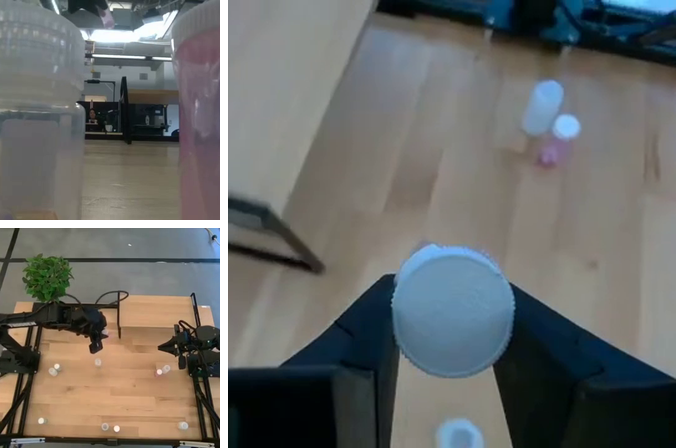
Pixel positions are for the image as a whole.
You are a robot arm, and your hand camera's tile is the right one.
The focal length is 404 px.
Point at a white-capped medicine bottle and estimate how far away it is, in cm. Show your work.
Location: (452, 310)
Edge pixels: (447, 378), (458, 246)
Size in pixels = √((458 - 447)² + (378 - 246)²) = 132 px
True size ≈ 2.8 cm
Distance = focal length × true size / size in pixels = 404 × 2.8 / 132 = 8.6 cm
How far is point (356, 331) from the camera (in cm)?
7.2
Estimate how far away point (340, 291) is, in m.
0.405
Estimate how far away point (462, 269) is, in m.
0.086
